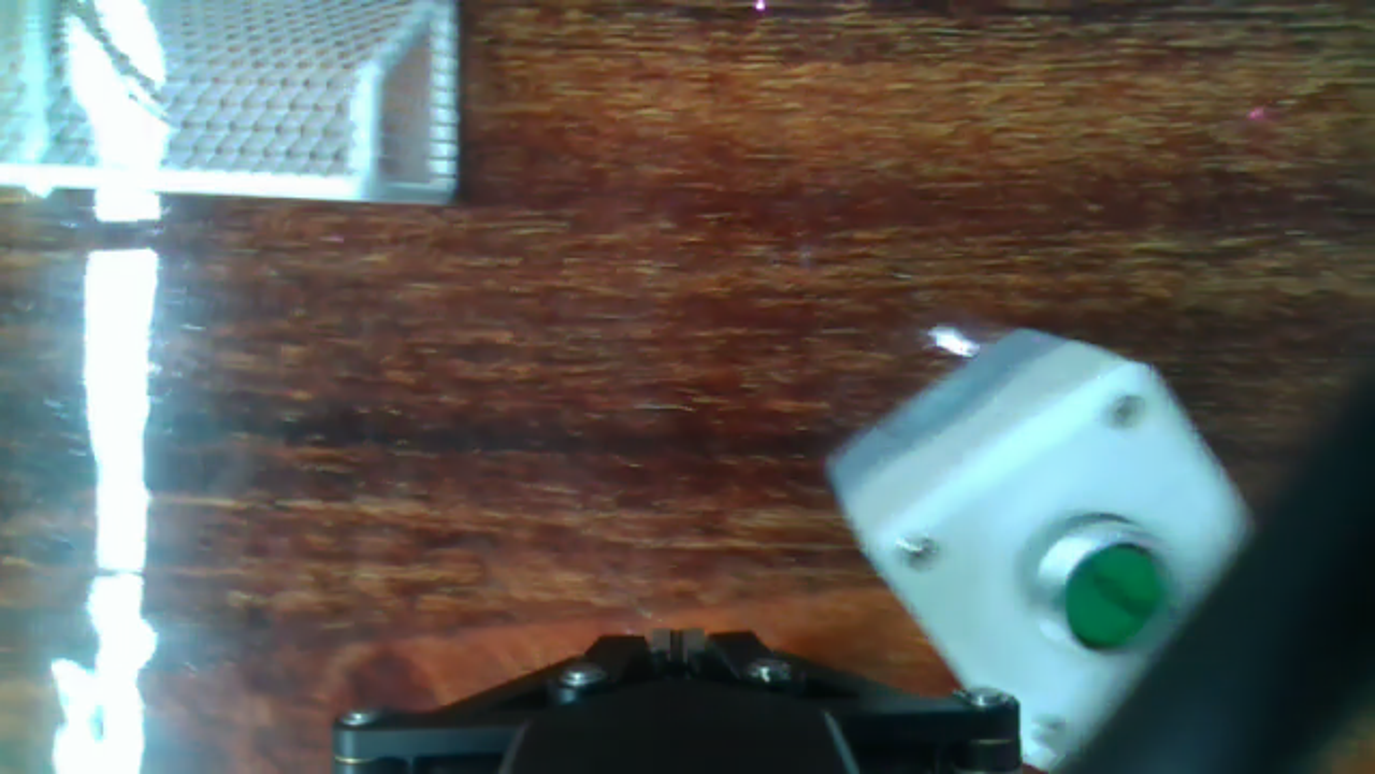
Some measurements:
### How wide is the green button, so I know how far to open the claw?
Probably around 2.0 cm.

